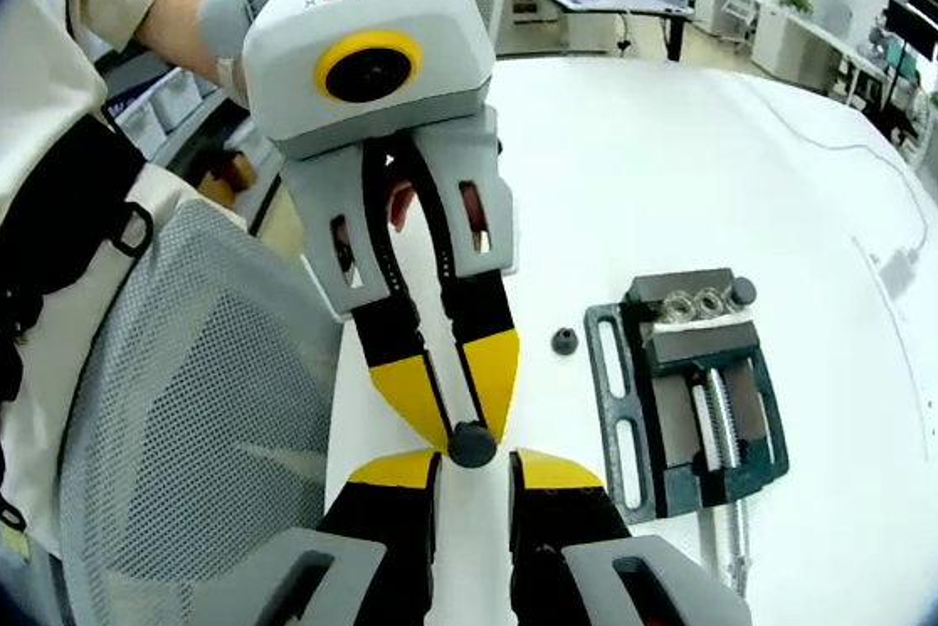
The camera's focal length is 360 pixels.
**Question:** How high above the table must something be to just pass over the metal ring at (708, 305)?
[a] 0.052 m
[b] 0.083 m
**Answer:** a

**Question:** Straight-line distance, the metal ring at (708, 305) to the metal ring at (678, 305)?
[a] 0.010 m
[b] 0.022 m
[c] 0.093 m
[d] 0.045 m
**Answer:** b

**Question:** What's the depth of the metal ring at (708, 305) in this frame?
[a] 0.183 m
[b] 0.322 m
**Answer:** a

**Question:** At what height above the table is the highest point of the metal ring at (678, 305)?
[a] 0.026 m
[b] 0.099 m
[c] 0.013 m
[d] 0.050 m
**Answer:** d

